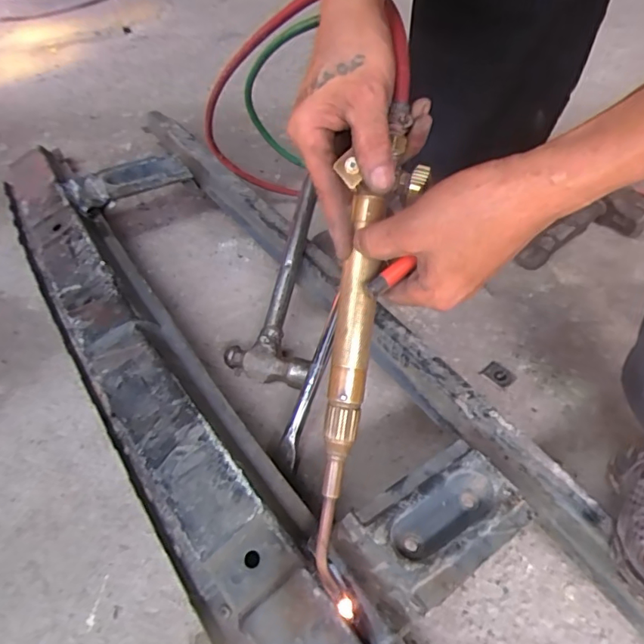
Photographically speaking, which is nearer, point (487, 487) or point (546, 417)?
point (487, 487)

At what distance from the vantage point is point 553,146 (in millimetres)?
260

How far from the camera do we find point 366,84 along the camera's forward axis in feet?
1.032

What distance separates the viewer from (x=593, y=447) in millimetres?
588

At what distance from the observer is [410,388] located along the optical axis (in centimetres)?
58.0

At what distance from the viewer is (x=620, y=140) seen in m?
0.237

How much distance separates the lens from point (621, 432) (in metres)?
0.595

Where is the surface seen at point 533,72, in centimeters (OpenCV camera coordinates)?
(21.8, -25.6, 51.7)

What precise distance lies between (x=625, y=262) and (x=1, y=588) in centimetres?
92.1

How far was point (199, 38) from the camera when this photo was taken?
5.047 feet

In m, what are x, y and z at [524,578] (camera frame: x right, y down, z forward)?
(0.198, 0.252, 0.493)

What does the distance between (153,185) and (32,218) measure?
0.187 meters

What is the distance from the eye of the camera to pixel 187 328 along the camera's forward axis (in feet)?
2.393

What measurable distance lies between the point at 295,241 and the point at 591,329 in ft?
1.418

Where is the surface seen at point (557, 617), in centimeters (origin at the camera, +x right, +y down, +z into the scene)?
(22.1, 27.8, 47.1)

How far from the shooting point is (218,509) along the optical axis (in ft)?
1.422

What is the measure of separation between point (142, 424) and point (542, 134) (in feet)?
1.801

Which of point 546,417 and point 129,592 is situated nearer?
point 129,592

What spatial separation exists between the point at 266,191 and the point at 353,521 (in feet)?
2.088

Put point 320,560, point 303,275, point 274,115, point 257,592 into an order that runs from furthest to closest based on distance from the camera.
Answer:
point 274,115 → point 303,275 → point 257,592 → point 320,560

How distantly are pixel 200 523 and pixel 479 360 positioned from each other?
16.43 inches

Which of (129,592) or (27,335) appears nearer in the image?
(129,592)

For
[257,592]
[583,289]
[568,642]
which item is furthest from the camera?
[583,289]
